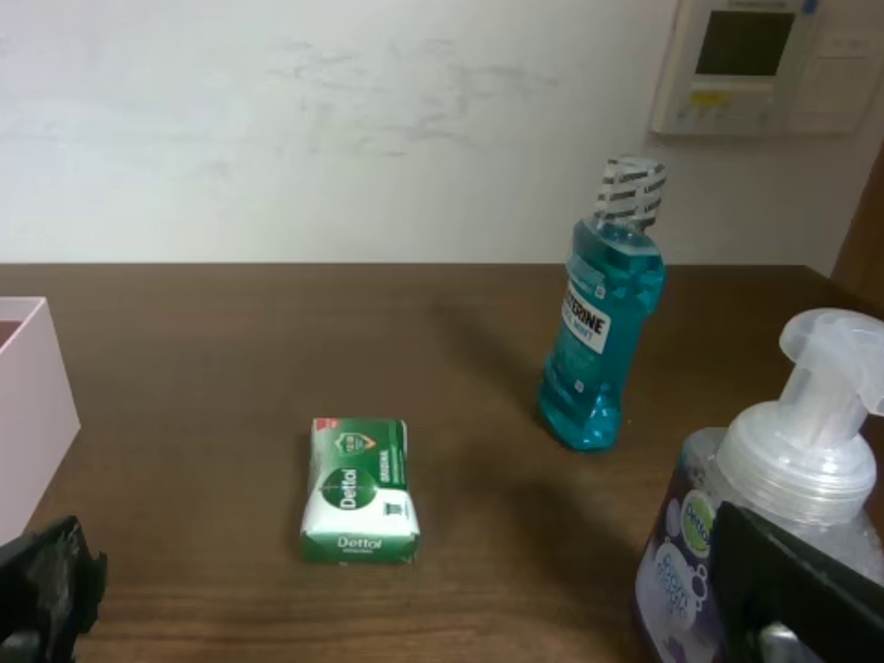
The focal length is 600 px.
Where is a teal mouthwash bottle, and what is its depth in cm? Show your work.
Location: (616, 264)
Edge pixels: (578, 447), (639, 159)
Size in pixels = √((639 − 578)² + (447 − 159)²) = 294 px
Physical size ≈ 17.5 cm
Distance from the camera = focal length × physical size ÷ size in pixels = 600 × 17.5 ÷ 294 = 35.7 cm
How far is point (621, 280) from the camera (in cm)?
32.7
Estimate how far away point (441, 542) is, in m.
0.312
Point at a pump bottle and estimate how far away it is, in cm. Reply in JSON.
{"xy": [789, 466], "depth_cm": 19.2}
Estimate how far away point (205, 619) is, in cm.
26.7
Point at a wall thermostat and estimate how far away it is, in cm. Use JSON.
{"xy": [752, 81], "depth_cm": 56.8}
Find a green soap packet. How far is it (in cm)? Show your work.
Location: (358, 527)
Edge pixels: (308, 490), (407, 490)
Size in pixels = 407 − 308 = 99 px
Physical size ≈ 5.0 cm
Distance from the camera = focal length × physical size ÷ size in pixels = 600 × 5.0 ÷ 99 = 30.3 cm
